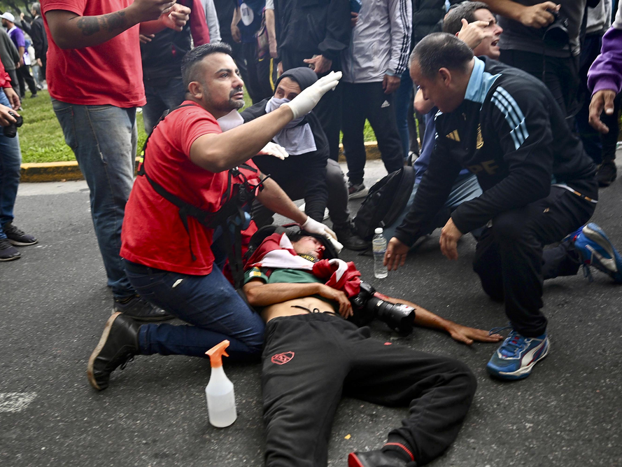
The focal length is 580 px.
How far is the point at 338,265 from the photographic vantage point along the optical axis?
3.09 meters

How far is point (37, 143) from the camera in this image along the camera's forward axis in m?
8.86

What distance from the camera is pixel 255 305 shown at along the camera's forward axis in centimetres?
295

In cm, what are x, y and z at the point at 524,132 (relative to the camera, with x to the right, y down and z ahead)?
(92, -43, 252)

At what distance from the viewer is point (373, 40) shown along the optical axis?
191 inches

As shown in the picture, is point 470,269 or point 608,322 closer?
point 608,322

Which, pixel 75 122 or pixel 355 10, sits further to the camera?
pixel 355 10

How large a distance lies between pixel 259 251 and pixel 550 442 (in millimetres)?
1746

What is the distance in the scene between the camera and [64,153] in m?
7.90

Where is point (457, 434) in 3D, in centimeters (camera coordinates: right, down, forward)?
(55, 75, 218)

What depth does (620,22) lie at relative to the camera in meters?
2.78

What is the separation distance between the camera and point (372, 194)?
13.9ft

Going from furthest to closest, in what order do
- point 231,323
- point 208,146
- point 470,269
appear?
point 470,269 → point 231,323 → point 208,146

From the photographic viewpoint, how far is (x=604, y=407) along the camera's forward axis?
226cm

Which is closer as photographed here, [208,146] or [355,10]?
[208,146]

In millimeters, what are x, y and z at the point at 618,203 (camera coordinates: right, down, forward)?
(2394, -234, 4569)

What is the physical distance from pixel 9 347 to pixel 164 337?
41.6 inches

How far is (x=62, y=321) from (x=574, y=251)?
2.96 metres

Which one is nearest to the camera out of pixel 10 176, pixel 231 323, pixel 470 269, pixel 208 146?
pixel 208 146

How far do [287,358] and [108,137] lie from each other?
1.63 m

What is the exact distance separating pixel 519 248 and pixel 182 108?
1615mm

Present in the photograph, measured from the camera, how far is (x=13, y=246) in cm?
459

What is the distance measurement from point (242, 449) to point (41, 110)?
11967mm
